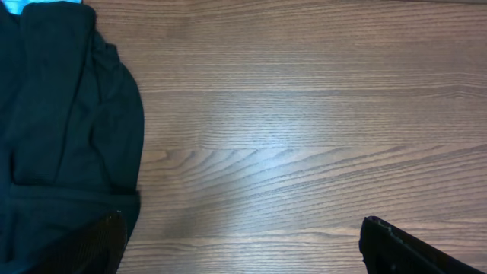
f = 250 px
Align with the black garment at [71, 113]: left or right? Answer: left
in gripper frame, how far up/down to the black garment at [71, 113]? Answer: 40 mm down
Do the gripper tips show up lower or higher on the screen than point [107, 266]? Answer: higher
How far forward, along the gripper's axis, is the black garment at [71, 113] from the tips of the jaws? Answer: about 227 mm
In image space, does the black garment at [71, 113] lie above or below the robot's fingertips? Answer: above
